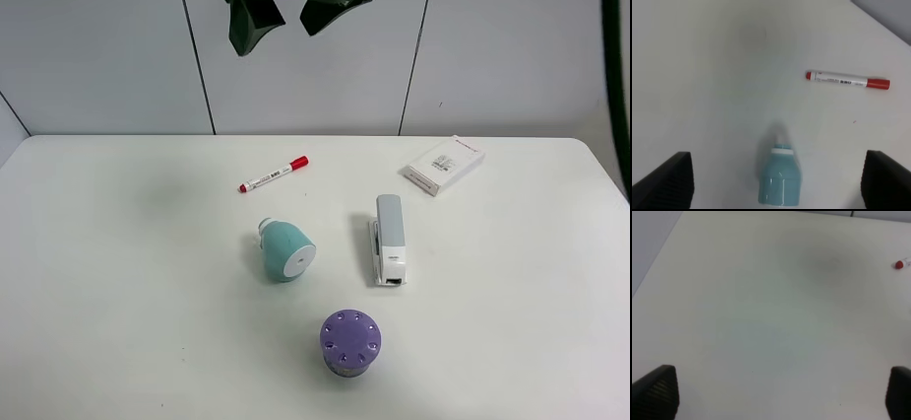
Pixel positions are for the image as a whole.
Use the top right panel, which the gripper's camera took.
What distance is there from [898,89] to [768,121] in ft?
0.765

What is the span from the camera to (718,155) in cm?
47.1

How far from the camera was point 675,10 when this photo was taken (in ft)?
1.777

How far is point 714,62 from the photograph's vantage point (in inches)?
20.04

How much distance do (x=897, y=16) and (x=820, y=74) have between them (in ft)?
0.578

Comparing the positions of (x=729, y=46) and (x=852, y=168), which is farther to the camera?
(x=729, y=46)

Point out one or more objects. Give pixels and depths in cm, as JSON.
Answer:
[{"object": "red-capped marker", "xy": [848, 79], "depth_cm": 46.6}, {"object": "pencil sharpener", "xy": [779, 182], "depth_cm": 36.5}]

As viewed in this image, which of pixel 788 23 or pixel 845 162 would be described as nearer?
pixel 845 162

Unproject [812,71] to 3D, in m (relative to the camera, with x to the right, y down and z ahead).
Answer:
(0.077, -0.063, 0.478)

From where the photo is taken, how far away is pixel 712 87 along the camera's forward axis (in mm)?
499

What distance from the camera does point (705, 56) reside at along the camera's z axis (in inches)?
20.22

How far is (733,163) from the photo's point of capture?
466 millimetres

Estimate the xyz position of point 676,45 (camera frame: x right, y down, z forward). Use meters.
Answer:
(-0.186, -0.120, 0.524)

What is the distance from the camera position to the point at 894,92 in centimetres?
46.3

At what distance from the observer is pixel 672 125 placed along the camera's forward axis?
0.490 metres

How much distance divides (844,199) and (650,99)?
0.394 m

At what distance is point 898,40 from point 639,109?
1.632ft
